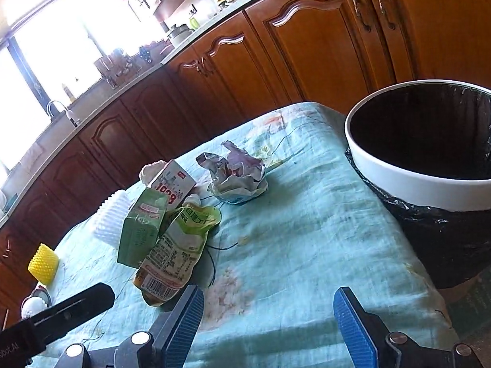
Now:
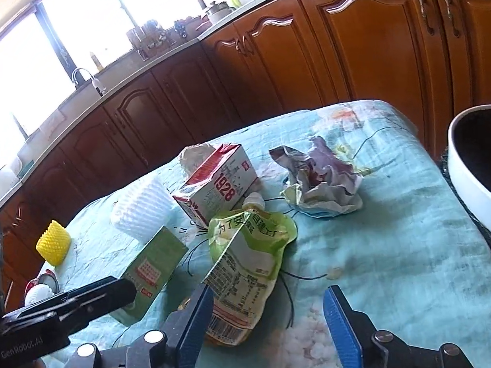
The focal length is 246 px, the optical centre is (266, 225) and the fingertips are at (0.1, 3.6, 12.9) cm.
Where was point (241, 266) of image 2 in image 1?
[177, 246]
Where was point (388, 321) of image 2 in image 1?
[279, 270]
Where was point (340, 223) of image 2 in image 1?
[252, 205]
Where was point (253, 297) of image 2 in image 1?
[186, 267]
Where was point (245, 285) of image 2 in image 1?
[180, 260]
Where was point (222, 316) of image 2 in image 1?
[164, 282]
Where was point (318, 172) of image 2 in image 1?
[230, 168]
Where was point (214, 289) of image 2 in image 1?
[156, 261]
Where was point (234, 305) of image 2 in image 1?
[172, 273]
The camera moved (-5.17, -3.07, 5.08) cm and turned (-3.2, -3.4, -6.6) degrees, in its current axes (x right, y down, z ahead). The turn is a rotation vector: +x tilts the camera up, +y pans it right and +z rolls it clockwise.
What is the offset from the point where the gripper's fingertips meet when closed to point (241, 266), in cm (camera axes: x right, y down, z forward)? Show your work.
Match in image 1: (177, 246)
Lens distortion: too large to triangulate
Estimated depth ~ 16.2 cm
Right of the camera = (x - centre x) * depth / focal length = (241 - 266) * 16.2 / 246 = -1.6 cm
Down from the camera = (y - centre y) * depth / focal length = (266 - 225) * 16.2 / 246 = 2.7 cm
From the fingertips = (right, down, depth) - fingertips = (-1.6, 2.7, 16.2) - (0.1, 3.6, 12.9) = (-1.7, -0.9, 3.3) cm
Between the fingers? no
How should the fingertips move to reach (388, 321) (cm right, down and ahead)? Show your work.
Match in image 1: (279, 270)
Lens distortion: too large to triangulate
Estimated depth ~ 11.7 cm
Right of the camera ~ 6.8 cm
Down from the camera ~ 5.3 cm
From the fingertips = (right, down, depth) - fingertips = (6.8, 5.3, 11.7) - (0.1, 3.6, 12.9) = (6.7, 1.7, -1.2) cm
Between the fingers? no
